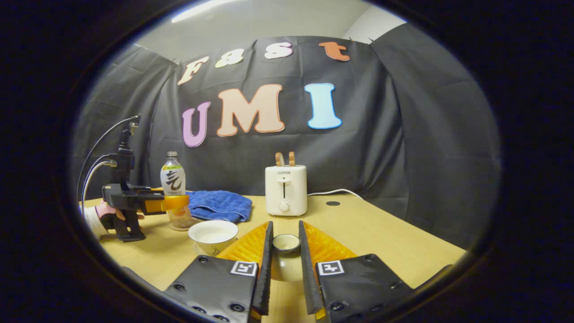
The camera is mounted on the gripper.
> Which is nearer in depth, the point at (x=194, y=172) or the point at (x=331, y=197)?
the point at (x=331, y=197)
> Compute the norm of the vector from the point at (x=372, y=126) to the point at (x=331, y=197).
roughly 52cm
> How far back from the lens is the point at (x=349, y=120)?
roughly 73cm
